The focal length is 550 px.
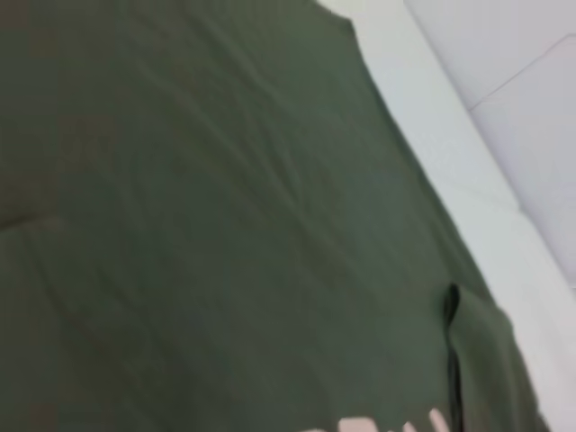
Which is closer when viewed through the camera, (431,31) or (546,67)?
(546,67)

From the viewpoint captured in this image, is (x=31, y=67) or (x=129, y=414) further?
(x=31, y=67)

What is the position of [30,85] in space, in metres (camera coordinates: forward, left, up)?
(0.261, 0.119, 0.063)

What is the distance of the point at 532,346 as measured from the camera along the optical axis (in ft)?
1.785

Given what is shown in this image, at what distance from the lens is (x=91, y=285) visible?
0.736 feet

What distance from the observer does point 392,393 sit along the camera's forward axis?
333 millimetres

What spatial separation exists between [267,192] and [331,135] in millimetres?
146

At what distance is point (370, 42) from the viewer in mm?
735

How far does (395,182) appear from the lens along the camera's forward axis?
0.524m

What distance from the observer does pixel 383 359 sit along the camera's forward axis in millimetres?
346

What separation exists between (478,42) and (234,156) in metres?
0.735

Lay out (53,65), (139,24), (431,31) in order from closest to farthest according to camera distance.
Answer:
1. (53,65)
2. (139,24)
3. (431,31)

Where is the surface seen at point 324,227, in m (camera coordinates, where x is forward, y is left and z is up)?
(0.384, -0.030, -0.005)

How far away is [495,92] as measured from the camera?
0.906 m

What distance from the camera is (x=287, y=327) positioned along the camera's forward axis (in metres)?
0.298

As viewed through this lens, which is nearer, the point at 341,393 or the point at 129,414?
the point at 129,414

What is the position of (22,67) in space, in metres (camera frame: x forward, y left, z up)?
(0.264, 0.124, 0.073)

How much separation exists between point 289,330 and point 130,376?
0.341ft

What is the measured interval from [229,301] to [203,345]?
3.3 cm

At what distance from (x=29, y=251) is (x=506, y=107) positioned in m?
0.840

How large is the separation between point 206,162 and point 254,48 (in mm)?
177

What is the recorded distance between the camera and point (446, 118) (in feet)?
2.668

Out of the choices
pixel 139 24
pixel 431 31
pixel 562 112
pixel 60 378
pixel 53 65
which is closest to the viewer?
pixel 60 378
